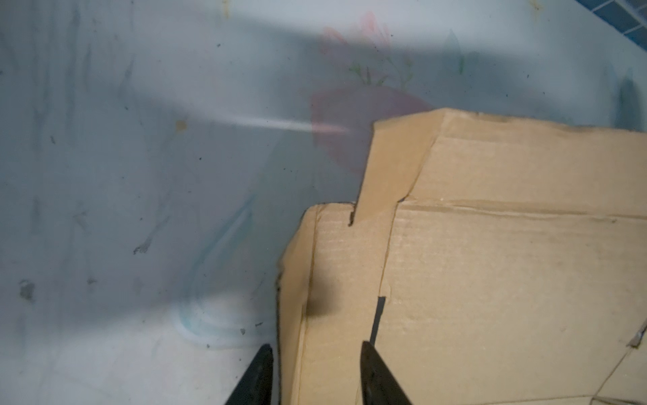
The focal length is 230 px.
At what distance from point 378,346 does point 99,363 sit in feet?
0.492

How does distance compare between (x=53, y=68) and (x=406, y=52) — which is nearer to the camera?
(x=53, y=68)

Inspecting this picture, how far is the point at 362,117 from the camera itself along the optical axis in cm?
16.1

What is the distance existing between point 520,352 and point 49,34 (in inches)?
12.45

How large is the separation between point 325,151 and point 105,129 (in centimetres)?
11.4

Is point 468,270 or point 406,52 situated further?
point 406,52

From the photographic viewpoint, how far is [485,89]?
0.707 ft

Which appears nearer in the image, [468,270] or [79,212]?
[79,212]

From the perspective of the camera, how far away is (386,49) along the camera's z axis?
0.170 metres

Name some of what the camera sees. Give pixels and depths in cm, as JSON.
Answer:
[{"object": "box", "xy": [490, 280], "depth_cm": 13.9}]

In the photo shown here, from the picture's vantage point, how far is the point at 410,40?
18.0 cm

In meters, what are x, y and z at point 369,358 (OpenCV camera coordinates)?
(0.020, 0.046, 0.081)

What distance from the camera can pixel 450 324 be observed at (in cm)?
14.6

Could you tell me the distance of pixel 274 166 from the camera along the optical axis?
138mm

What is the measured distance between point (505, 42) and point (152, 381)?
383 mm

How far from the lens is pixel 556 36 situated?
0.874 feet

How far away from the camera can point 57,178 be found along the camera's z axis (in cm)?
10.1

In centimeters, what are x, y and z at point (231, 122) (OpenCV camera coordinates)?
(-4.7, -5.2, 12.8)
